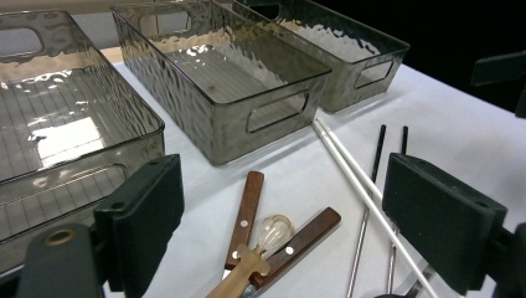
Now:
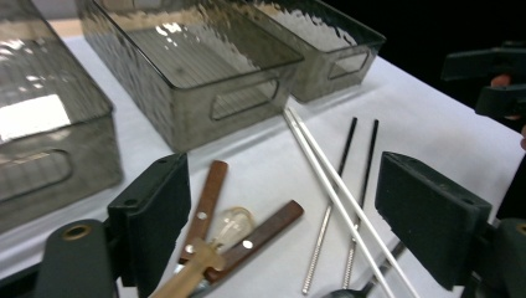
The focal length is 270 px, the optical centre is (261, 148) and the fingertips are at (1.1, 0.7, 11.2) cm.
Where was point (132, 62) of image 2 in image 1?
[171, 82]
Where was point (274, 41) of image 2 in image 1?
[301, 55]
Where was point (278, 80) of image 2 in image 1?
[307, 92]
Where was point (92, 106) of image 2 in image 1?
[140, 124]
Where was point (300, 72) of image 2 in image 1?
[328, 84]
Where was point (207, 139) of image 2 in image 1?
[243, 151]
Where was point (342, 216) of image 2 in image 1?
[379, 222]
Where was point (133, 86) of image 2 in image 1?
[172, 104]
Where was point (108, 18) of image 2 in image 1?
[149, 43]
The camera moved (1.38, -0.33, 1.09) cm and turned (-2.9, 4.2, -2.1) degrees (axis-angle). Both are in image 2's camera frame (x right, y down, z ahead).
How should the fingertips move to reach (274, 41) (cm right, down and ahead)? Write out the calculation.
Match in image 1: (301, 55)
Lens distortion: small
With the camera's turn undone = (301, 55) rotated by (2.9, -4.2, 2.1) degrees = (285, 42)
Disparity in x = 285 - 274 = 11 px
Pixels from centre = 285 - 261 = 24 px
Depth = (focal length · move right - pixels from centre · move ahead) / disparity = (270 · 1.38 - 24 · 1.09) / 11 = (372.6 - 26.16) / 11 = 346.44 / 11 = 31.5 cm
Right of the camera = (x - centre x) · depth / focal length = (274 - 261) · 31.5 / 270 = 1.5 cm
Down from the camera = (y - centre y) · depth / focal length = (41 - 148) · 31.5 / 270 = -12.5 cm
Offset = (right, down, depth) - fingertips = (1.5, -12.5, 31.5) - (1.1, 0.7, 11.2) = (0.4, -13.2, 20.3) cm
Is that point where the fingertips would close? no
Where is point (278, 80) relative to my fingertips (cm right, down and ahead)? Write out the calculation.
Match in image 1: (307, 92)
Lens distortion: small
With the camera's turn undone = (307, 92) rotated by (2.9, -4.2, 2.1) degrees = (290, 80)
Disparity in x = 290 - 278 = 12 px
Pixels from centre = 290 - 261 = 29 px
Depth = (focal length · move right - pixels from centre · move ahead) / disparity = (270 · 1.38 - 29 · 1.09) / 12 = (372.6 - 31.61) / 12 = 340.99 / 12 = 28.4 cm
Right of the camera = (x - centre x) · depth / focal length = (278 - 261) · 28.4 / 270 = 1.8 cm
Down from the camera = (y - centre y) · depth / focal length = (80 - 148) · 28.4 / 270 = -7.2 cm
Offset = (right, down, depth) - fingertips = (1.8, -7.2, 28.4) - (1.1, 0.7, 11.2) = (0.7, -7.9, 17.2) cm
Is that point where the fingertips would close? no
